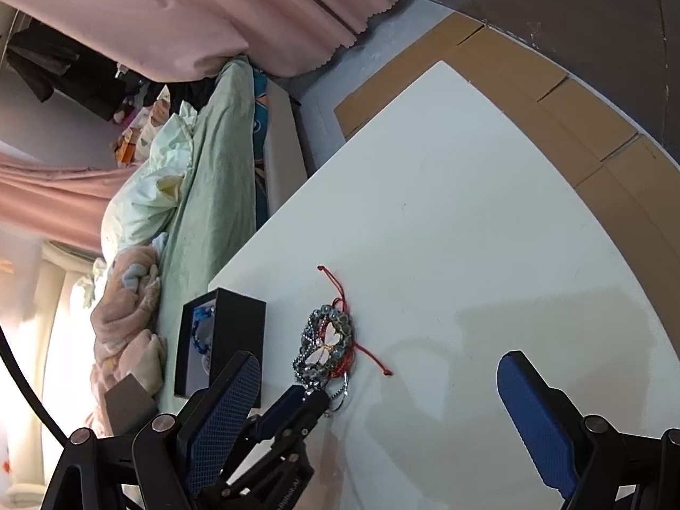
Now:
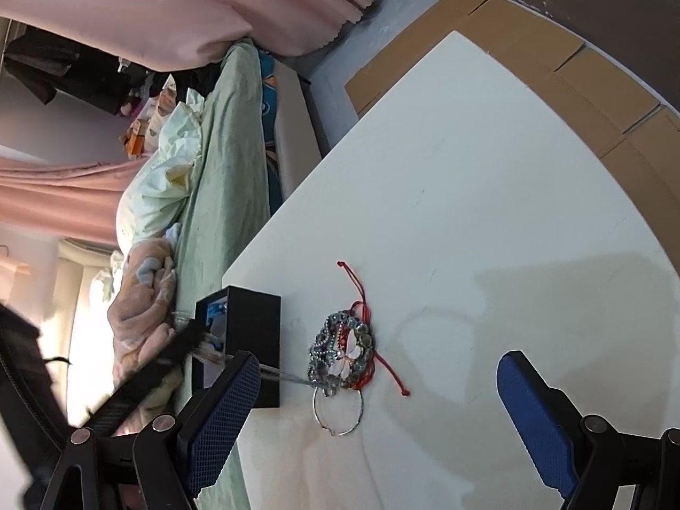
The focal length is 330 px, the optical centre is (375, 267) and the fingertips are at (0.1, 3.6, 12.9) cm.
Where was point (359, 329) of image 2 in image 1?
[339, 321]
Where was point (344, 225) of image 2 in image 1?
[328, 234]
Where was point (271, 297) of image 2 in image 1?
[256, 302]
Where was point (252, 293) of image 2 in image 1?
[239, 297]
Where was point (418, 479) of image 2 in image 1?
[395, 470]
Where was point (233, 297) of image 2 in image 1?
[221, 299]
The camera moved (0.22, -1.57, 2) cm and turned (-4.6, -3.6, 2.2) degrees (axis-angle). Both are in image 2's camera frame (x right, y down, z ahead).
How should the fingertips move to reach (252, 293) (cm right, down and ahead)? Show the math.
Match in image 1: (239, 297)
Lens distortion: small
With the camera's turn undone = (239, 297) rotated by (4.6, 3.6, -2.2) degrees = (264, 275)
Parallax in y = 275 - 293 = -18 px
Pixels from centre = 275 - 267 = 8 px
Depth = (focal length * move down - pixels from centre * move ahead) / parallax = (330 * (-1.57) - 8 * 2) / (-18) = (-518.1 - 16) / (-18) = -534.1 / (-18) = 29.7 cm
Right of the camera: about -11.7 cm
Down from the camera: about 2.5 cm
Offset = (right, down, depth) - fingertips = (-11.7, 2.5, 29.7) - (0.1, 3.6, 12.9) = (-11.8, -1.1, 16.8) cm
Would the fingertips close on that exact spot? no
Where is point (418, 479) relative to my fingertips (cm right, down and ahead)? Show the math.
Match in image 1: (395, 470)
Lens distortion: too large to triangulate
Depth: about 17.4 cm
Right of the camera: about 2.7 cm
Down from the camera: about 13.3 cm
Offset = (right, down, depth) - fingertips = (2.7, 13.3, 17.4) - (0.1, 3.6, 12.9) = (2.6, 9.7, 4.5) cm
Would the fingertips close on that exact spot? no
